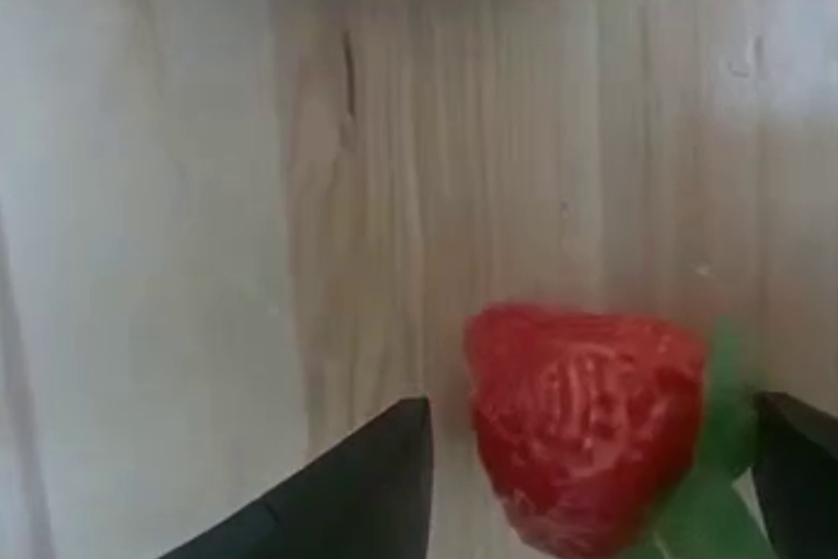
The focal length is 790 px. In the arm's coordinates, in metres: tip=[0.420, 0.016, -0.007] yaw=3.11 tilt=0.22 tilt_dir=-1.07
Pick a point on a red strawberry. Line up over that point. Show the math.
Red strawberry: pixel (589, 381)
Where the gripper would land: (597, 423)
Error right in the picture ≈ -0.001 m
Error up in the picture ≈ 0.011 m
Picture right, in the arm's axes = (cos(yaw), sin(yaw)) = (cos(3.11), sin(3.11)) = (-1.000, 0.032)
Picture up, in the arm's axes = (-sin(yaw), cos(yaw)) = (-0.032, -1.000)
Move = error right * picture right + error up * picture up = -0.001 * (-1.000, 0.032) + 0.011 * (-0.032, -1.000) = (0.001, -0.011) m
Target = tip + move = (0.420, 0.016) + (0.001, -0.011) = (0.421, 0.005) m
Distance to move = sqrt(0.001^2 + (-0.011)^2) = 0.011 m
Already lined up (within 0.02 m)? 0.011 < 0.02, so yes
